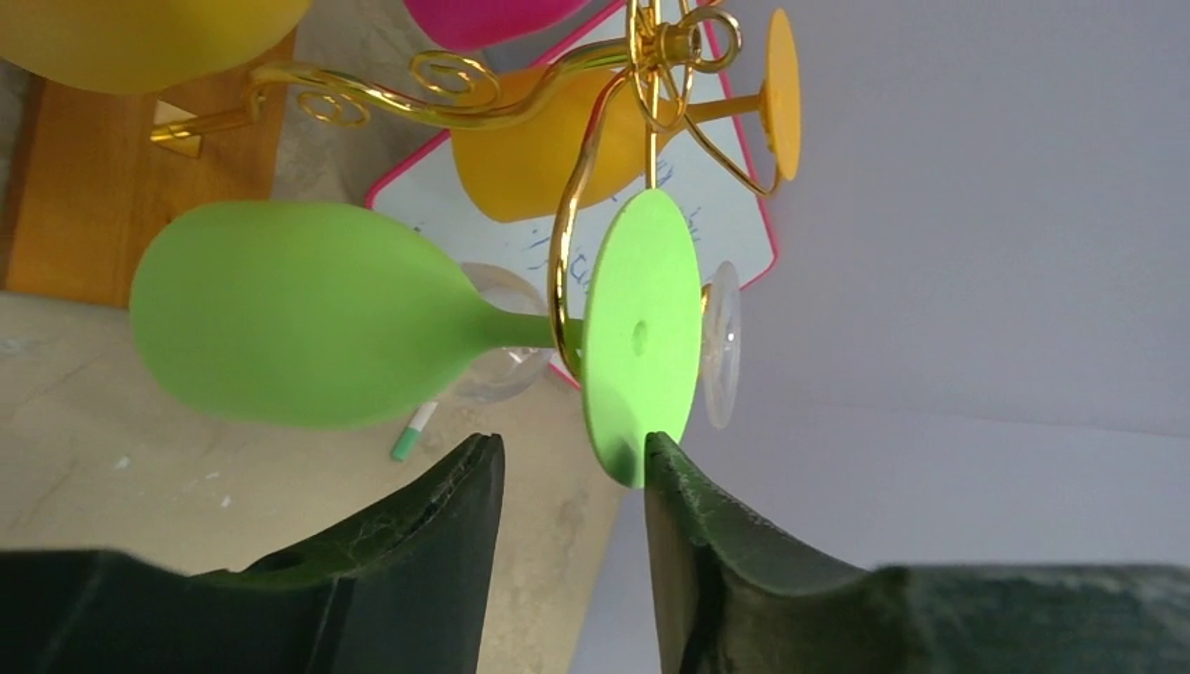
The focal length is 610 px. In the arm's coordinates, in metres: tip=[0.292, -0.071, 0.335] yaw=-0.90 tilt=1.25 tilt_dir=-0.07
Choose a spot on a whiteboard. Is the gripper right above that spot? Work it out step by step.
Whiteboard: at (418, 195)
Going straight down, the gripper lands at: (355, 419)
Gap right in the picture ≈ 0.228 m
Gap up in the picture ≈ 0.120 m
Picture right, in the arm's axes = (cos(yaw), sin(yaw)) = (cos(-0.90), sin(-0.90)) = (0.622, -0.783)
Picture up, in the arm's axes = (-sin(yaw), cos(yaw)) = (0.783, 0.622)
Move = gap right × picture right + gap up × picture up = 0.228 × (0.622, -0.783) + 0.120 × (0.783, 0.622) = (0.236, -0.104) m
Goal = tip + move = (0.292, -0.071) + (0.236, -0.104) = (0.528, -0.175) m
Length of the move = √(0.236² + (-0.104)²) = 0.258 m
Lined up (within 0.02 m)? 0.258 ≥ 0.02, so no
